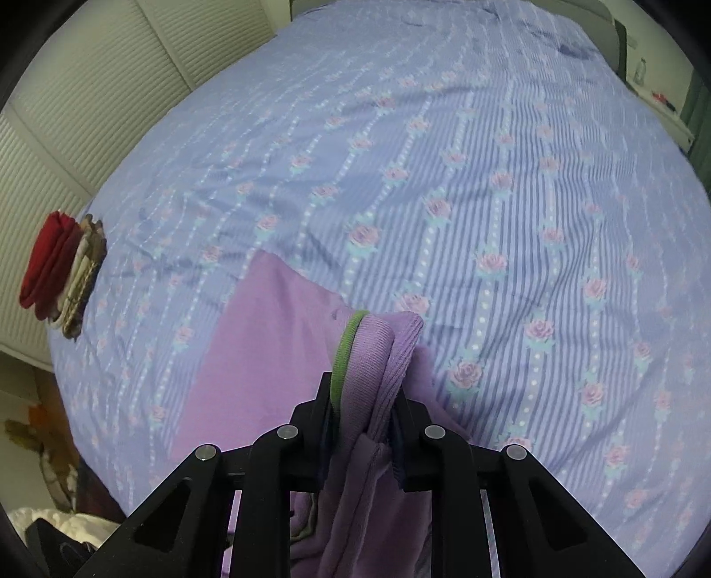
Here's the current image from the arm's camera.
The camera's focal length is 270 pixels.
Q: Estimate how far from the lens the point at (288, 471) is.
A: 6.4 centimetres
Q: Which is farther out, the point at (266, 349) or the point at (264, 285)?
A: the point at (264, 285)
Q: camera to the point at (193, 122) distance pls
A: 44.8 centimetres
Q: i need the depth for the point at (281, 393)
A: 16.6 centimetres
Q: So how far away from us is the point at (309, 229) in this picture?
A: 23.4 centimetres
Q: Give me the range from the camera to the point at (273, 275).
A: 21.7 centimetres
